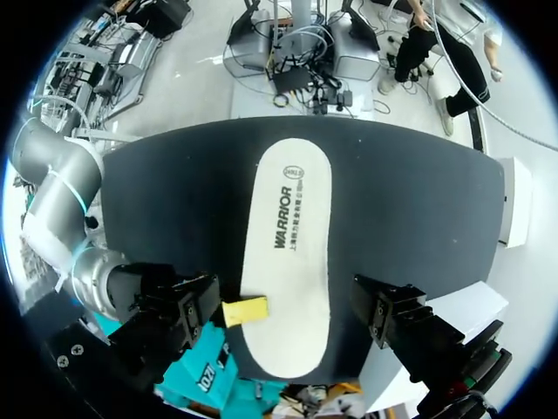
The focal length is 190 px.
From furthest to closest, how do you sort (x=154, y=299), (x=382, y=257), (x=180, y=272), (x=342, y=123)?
1. (x=180, y=272)
2. (x=382, y=257)
3. (x=342, y=123)
4. (x=154, y=299)

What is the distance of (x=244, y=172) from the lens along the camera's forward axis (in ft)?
0.953

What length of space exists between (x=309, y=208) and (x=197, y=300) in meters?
0.109

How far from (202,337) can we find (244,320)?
0.238 meters

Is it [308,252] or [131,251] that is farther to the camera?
[131,251]

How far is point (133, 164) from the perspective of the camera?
310 millimetres

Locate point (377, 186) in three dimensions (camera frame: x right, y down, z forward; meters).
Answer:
(0.152, -0.047, 0.273)

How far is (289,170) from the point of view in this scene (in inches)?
6.03

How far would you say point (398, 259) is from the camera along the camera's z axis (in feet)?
0.953

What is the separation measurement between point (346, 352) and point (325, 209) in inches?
16.08

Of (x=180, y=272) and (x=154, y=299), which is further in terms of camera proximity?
(x=180, y=272)

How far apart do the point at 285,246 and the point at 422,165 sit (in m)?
0.294

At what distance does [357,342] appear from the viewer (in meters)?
0.334

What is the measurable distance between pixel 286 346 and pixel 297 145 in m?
0.192

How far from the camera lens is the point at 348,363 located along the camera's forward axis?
35.1cm

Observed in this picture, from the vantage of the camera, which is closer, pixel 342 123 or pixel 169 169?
pixel 342 123

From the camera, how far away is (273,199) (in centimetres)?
15.3

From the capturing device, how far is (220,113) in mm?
975

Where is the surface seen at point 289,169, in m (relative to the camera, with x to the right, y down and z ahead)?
(0.004, -0.038, 0.153)

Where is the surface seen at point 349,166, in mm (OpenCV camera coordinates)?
(101, -77, 273)

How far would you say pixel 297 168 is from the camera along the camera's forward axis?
15.3 cm

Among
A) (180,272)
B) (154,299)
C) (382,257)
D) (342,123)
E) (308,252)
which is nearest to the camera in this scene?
(154,299)

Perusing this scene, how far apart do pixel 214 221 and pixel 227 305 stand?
0.204 m
